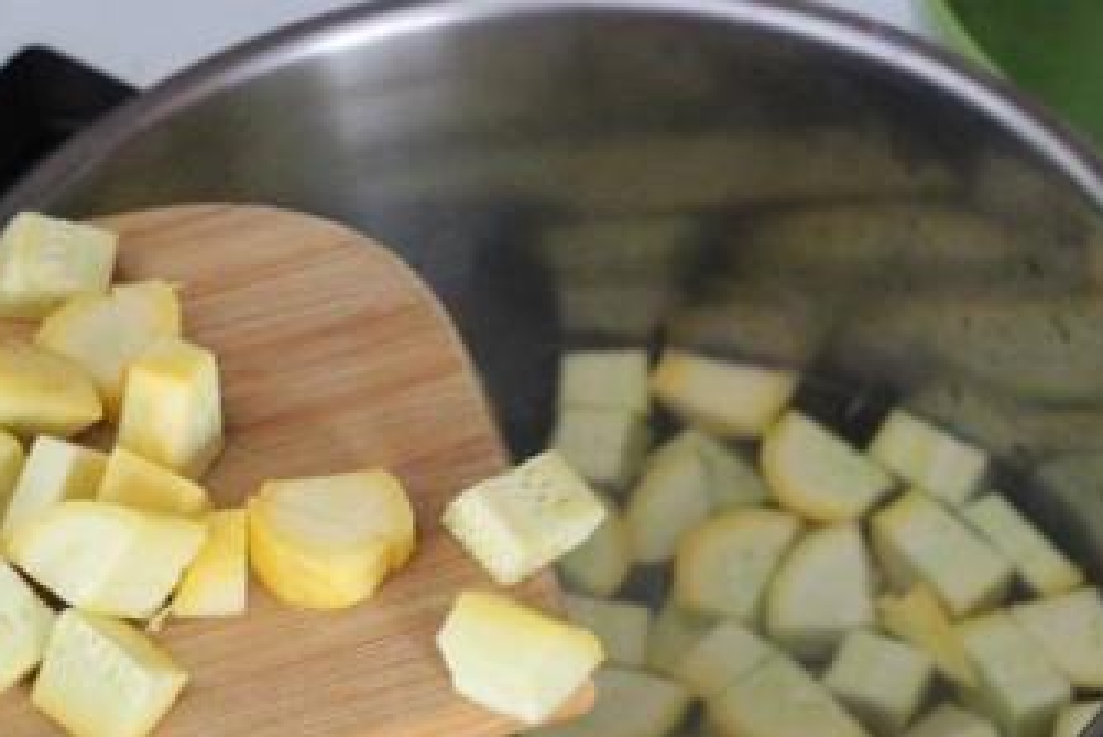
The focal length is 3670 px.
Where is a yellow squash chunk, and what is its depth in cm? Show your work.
Position in the image: (107, 556)
Endpoints: (8, 550), (189, 560)
Apparent size = sqrt((189 - 8)^2 + (560 - 550)^2) = 181 px
Real size ≈ 2.9 cm
Depth = focal length * real size / apparent size = 3670 * 2.9 / 181 = 58.8 cm
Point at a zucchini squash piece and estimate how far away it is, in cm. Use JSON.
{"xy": [609, 722], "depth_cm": 72.8}
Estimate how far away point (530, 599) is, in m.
0.596
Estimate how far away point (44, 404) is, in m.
0.614
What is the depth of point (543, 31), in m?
0.705
